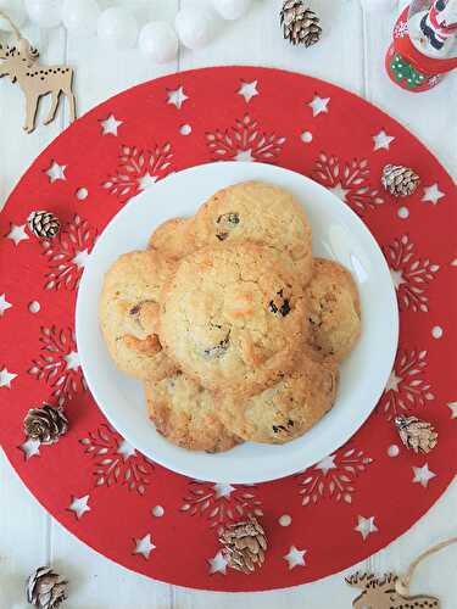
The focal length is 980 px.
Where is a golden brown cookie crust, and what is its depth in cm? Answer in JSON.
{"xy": [233, 317], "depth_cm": 57.4}
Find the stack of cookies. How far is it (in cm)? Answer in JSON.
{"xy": [233, 320], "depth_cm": 57.4}
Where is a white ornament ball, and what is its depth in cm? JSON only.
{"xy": [194, 27], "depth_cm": 68.3}
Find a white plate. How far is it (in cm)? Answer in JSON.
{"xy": [327, 245], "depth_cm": 64.5}
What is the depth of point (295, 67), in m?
0.696
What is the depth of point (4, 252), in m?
0.678
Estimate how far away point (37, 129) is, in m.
0.695
